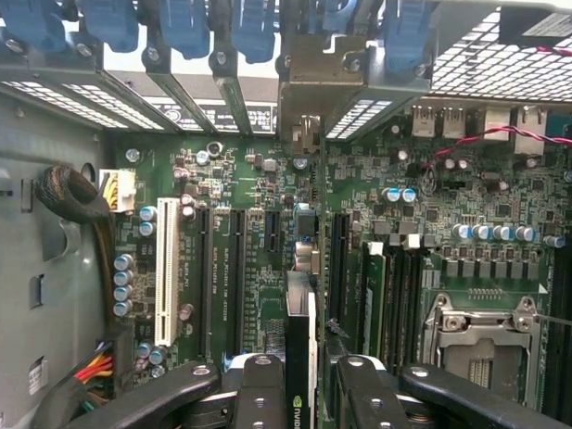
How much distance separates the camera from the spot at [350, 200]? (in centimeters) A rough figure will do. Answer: about 22 cm
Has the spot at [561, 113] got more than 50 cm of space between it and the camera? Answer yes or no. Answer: no
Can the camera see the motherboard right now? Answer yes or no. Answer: yes
